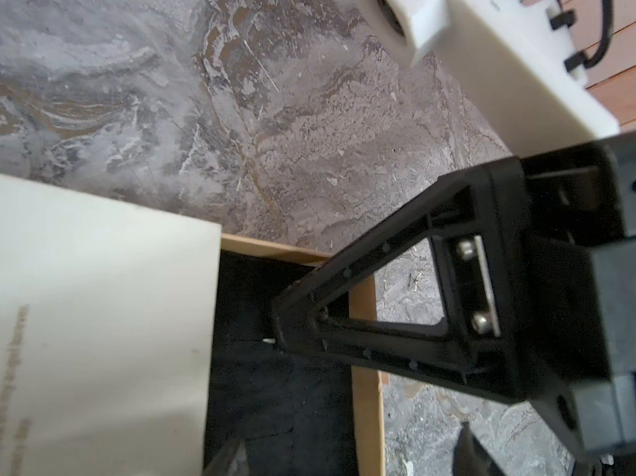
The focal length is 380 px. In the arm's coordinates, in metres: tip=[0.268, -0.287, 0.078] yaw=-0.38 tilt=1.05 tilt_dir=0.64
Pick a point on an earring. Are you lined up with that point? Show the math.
Earring: pixel (268, 341)
Where the gripper would land, going straight down: (234, 429)
Error right in the image ≈ -0.001 m
Error up in the image ≈ 0.027 m
Image right, in the arm's axes = (cos(yaw), sin(yaw)) = (cos(-0.38), sin(-0.38)) = (0.929, -0.371)
Image up, in the arm's axes = (-sin(yaw), cos(yaw)) = (0.371, 0.929)
Move = error right × image right + error up × image up = -0.001 × (0.929, -0.371) + 0.027 × (0.371, 0.929) = (0.009, 0.025) m
New position = tip + move = (0.268, -0.287) + (0.009, 0.025) = (0.277, -0.262) m
Length of the move = √(0.009² + 0.025²) = 0.027 m
Lined up (within 0.02 m)? 0.027 ≥ 0.02, so no
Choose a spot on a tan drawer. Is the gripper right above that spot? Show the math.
Tan drawer: pixel (366, 415)
Where the gripper would land, going straight down: (234, 429)
Error right in the image ≈ 0.043 m
Error up in the image ≈ 0.004 m
Image right, in the arm's axes = (cos(yaw), sin(yaw)) = (cos(-0.38), sin(-0.38)) = (0.929, -0.371)
Image up, in the arm's axes = (-sin(yaw), cos(yaw)) = (0.371, 0.929)
Move = error right × image right + error up × image up = 0.043 × (0.929, -0.371) + 0.004 × (0.371, 0.929) = (0.041, -0.012) m
New position = tip + move = (0.268, -0.287) + (0.041, -0.012) = (0.309, -0.299) m
Length of the move = √(0.041² + (-0.012)²) = 0.043 m
Lined up (within 0.02 m)? 0.043 ≥ 0.02, so no
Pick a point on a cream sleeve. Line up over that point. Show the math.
Cream sleeve: pixel (26, 327)
Where the gripper would land, going straight down: (234, 429)
Error right in the image ≈ -0.068 m
Error up in the image ≈ 0.025 m
Image right, in the arm's axes = (cos(yaw), sin(yaw)) = (cos(-0.38), sin(-0.38)) = (0.929, -0.371)
Image up, in the arm's axes = (-sin(yaw), cos(yaw)) = (0.371, 0.929)
Move = error right × image right + error up × image up = -0.068 × (0.929, -0.371) + 0.025 × (0.371, 0.929) = (-0.054, 0.048) m
New position = tip + move = (0.268, -0.287) + (-0.054, 0.048) = (0.214, -0.239) m
Length of the move = √((-0.054)² + 0.048²) = 0.072 m
Lined up before moving (within 0.02 m)? 0.072 ≥ 0.02, so no
